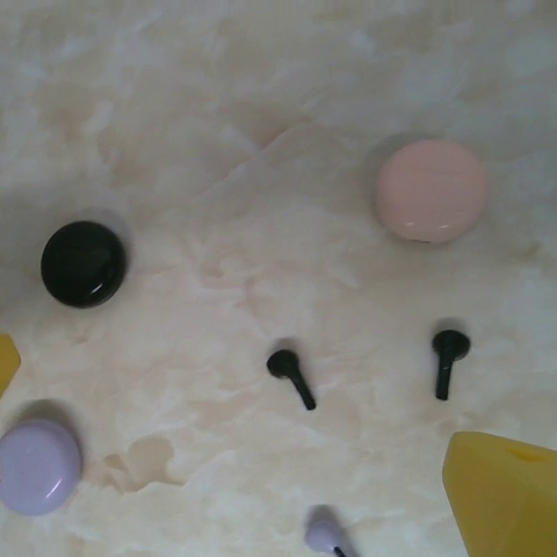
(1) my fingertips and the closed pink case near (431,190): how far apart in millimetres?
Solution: 171 mm.
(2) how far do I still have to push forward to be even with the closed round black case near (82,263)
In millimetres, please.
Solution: 158 mm.
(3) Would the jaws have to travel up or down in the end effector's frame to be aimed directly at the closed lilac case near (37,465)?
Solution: Down.
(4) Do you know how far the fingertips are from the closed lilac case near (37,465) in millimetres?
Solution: 183 mm.
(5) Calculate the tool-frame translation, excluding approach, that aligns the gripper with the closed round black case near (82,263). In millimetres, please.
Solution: Left by 73 mm, down by 25 mm.
